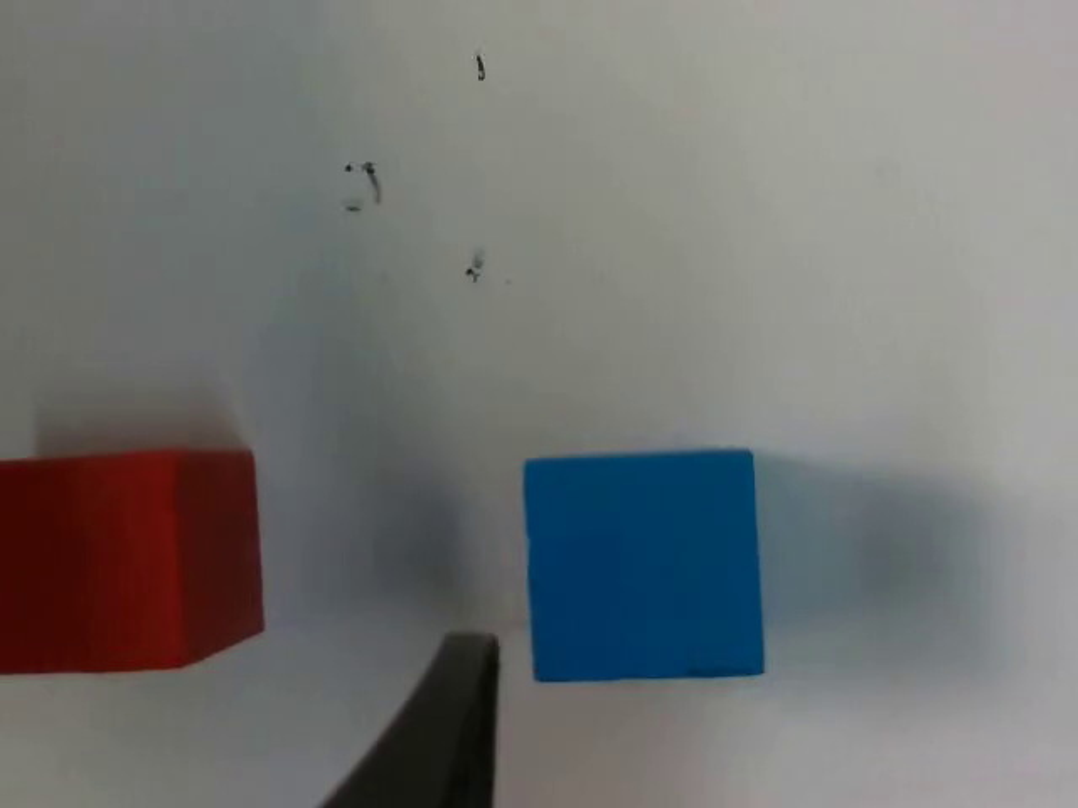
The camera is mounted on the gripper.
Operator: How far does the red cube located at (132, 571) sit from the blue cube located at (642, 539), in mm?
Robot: 113 mm
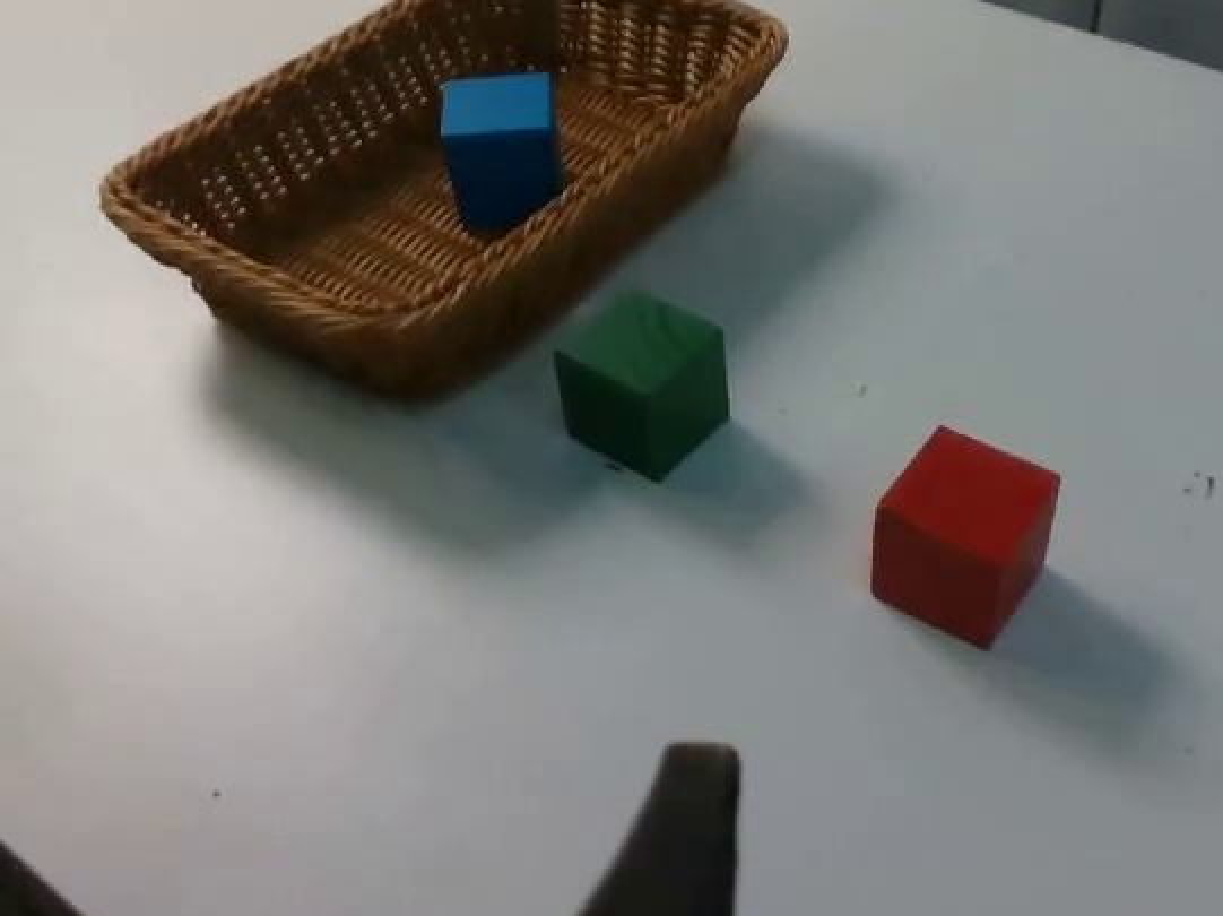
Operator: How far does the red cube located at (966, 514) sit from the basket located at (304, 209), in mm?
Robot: 380 mm
